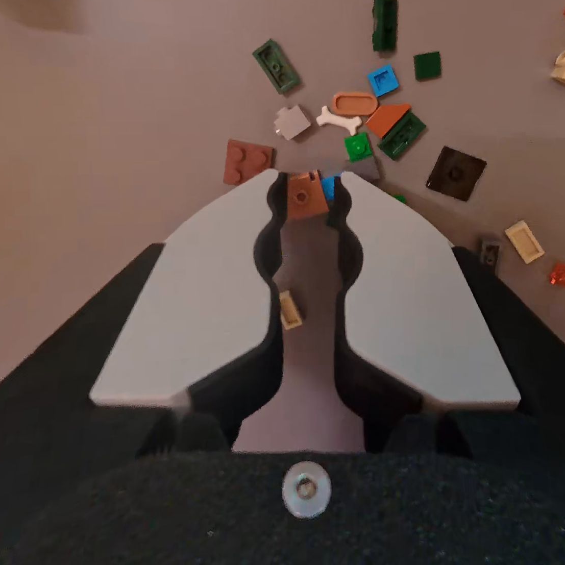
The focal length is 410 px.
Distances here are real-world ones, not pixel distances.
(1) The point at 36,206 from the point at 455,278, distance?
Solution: From the point at 36,206 to the point at 455,278 it is 6.1 inches.
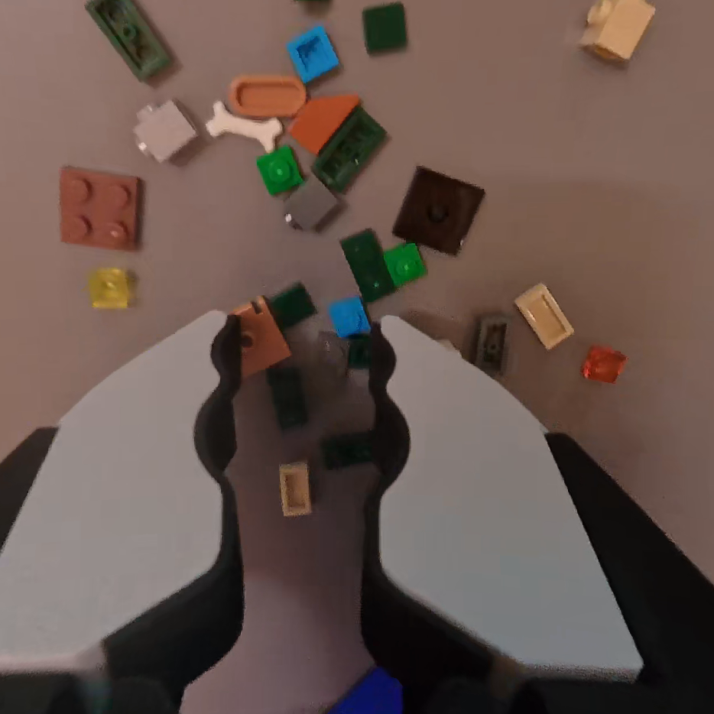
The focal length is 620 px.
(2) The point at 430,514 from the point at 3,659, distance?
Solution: From the point at 430,514 to the point at 3,659 it is 2.0 inches.
